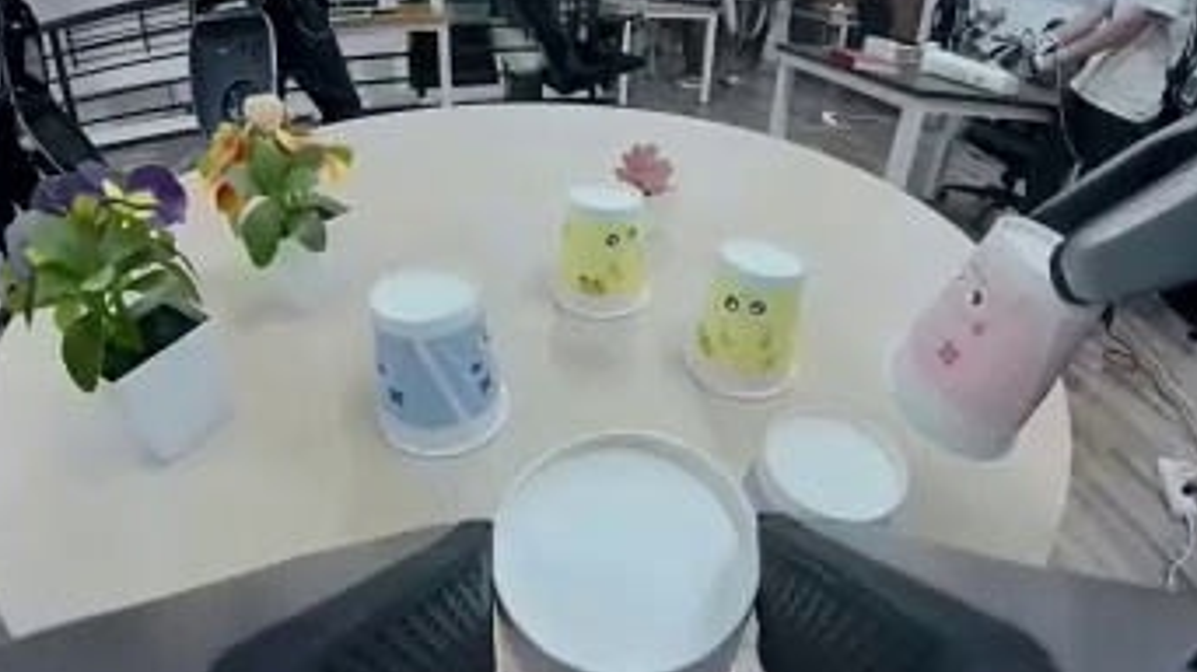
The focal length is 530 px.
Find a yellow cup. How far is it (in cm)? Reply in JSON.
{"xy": [600, 264], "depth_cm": 36.1}
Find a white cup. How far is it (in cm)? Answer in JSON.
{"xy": [621, 537], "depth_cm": 9.2}
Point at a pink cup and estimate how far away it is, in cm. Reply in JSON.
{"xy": [995, 337], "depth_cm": 17.0}
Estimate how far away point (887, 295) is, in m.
0.430
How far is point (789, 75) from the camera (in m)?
2.015
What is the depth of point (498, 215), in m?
0.521
